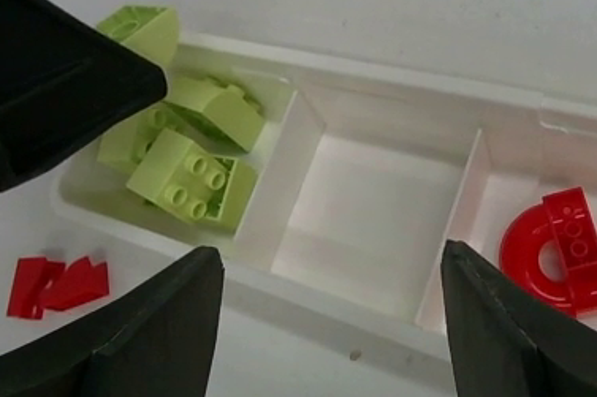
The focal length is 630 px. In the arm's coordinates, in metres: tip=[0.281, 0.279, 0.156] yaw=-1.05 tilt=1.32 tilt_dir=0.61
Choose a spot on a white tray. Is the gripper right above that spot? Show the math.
White tray: at (384, 163)
Going straight down, the gripper lands at: (407, 315)
Gap right in the image ≈ -0.022 m
Gap up in the image ≈ 0.085 m
Image right, in the arm's axes = (cos(yaw), sin(yaw)) = (cos(-1.05), sin(-1.05)) = (0.498, -0.867)
Image up, in the arm's axes = (-sin(yaw), cos(yaw)) = (0.867, 0.498)
Move = gap right * image right + gap up * image up = -0.022 * (0.498, -0.867) + 0.085 * (0.867, 0.498) = (0.063, 0.061) m
Target = tip + move = (0.281, 0.279) + (0.063, 0.061) = (0.344, 0.340) m
Length of the move = sqrt(0.063^2 + 0.061^2) = 0.088 m
Lined up (within 0.02 m)? 0.088 >= 0.02, so no
